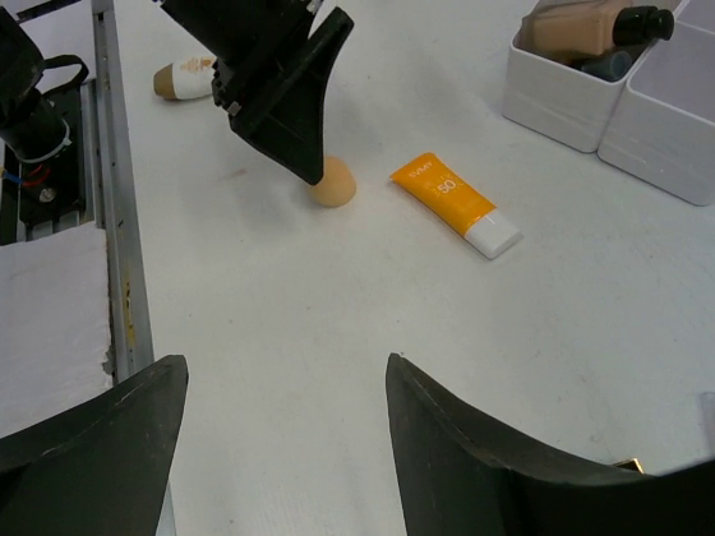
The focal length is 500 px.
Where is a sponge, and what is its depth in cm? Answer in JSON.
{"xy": [332, 183], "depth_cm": 42.2}
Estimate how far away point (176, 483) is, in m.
0.359
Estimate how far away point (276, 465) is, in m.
0.351
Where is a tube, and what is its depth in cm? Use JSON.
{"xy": [456, 206], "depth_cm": 39.7}
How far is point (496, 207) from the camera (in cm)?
39.2
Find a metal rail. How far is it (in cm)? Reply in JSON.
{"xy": [116, 244], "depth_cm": 48.6}
